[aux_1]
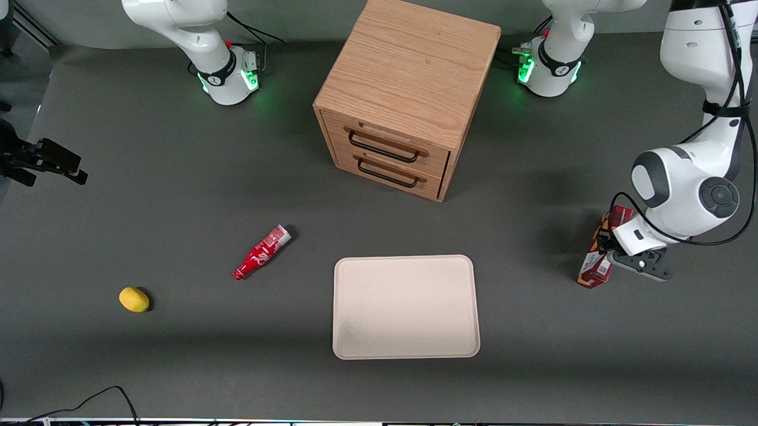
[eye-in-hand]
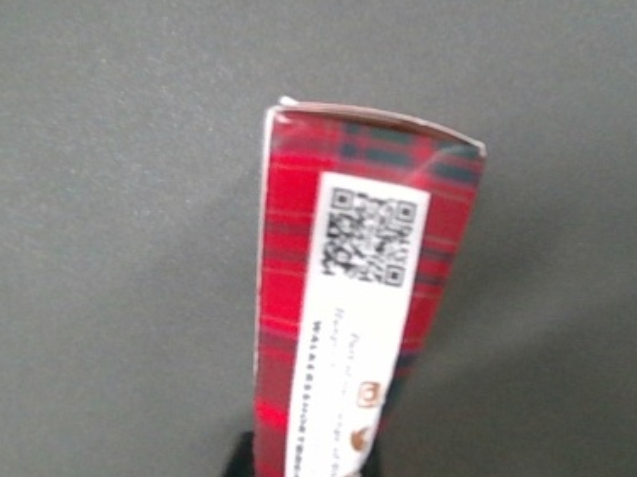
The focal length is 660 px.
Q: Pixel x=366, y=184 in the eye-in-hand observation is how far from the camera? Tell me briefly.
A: 4.3 inches or so.
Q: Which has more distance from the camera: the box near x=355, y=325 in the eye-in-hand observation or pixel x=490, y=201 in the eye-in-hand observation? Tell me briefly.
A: Pixel x=490, y=201 in the eye-in-hand observation is further.
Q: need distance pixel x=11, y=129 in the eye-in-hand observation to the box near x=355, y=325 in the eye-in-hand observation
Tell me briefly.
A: They're about 6.2 inches apart.
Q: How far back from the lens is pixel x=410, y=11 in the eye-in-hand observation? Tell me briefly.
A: It's roughly 8.4 inches from the lens.
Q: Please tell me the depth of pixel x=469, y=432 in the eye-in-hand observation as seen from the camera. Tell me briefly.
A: Close to 8.8 inches.
